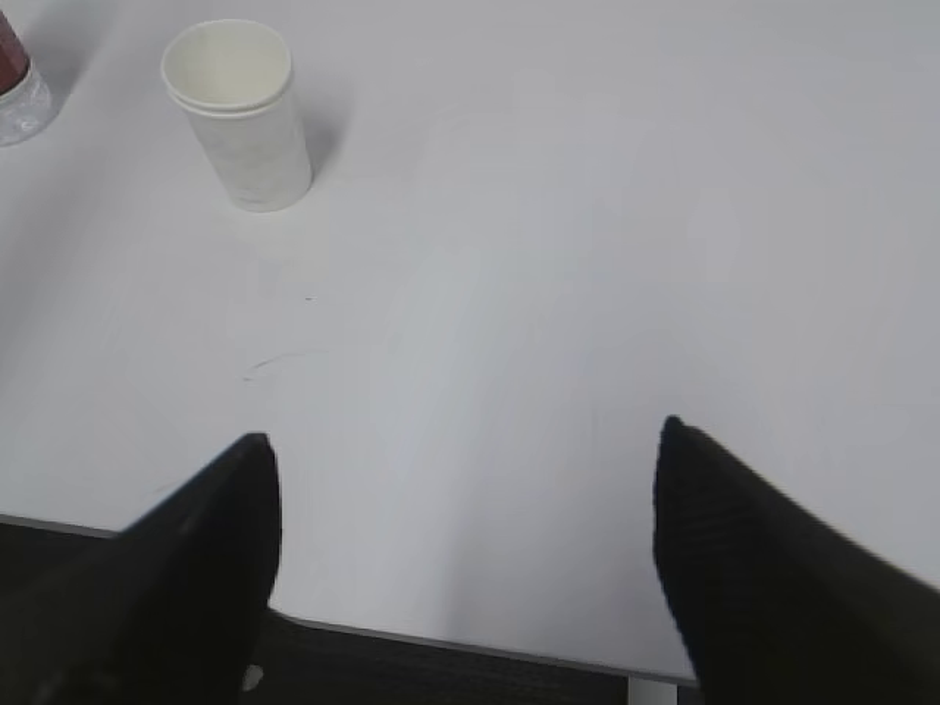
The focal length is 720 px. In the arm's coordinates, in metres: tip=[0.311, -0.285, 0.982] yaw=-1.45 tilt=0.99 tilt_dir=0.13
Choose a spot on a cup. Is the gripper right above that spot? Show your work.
Cup: pixel (226, 69)
Spot straight below the gripper: (469, 661)
Error right in the image ≈ -0.131 m
Error up in the image ≈ 0.302 m
Image right, in the arm's axes = (cos(yaw), sin(yaw)) = (cos(-1.45), sin(-1.45)) = (0.121, -0.993)
Image up, in the arm's axes = (-sin(yaw), cos(yaw)) = (0.993, 0.121)
Move = error right * image right + error up * image up = -0.131 * (0.121, -0.993) + 0.302 * (0.993, 0.121) = (0.284, 0.167) m
Goal = tip + move = (0.311, -0.285) + (0.284, 0.167) = (0.595, -0.118) m
Length of the move = sqrt(0.284^2 + 0.167^2) = 0.329 m
Lined up (within 0.02 m)? 0.329 >= 0.02, so no
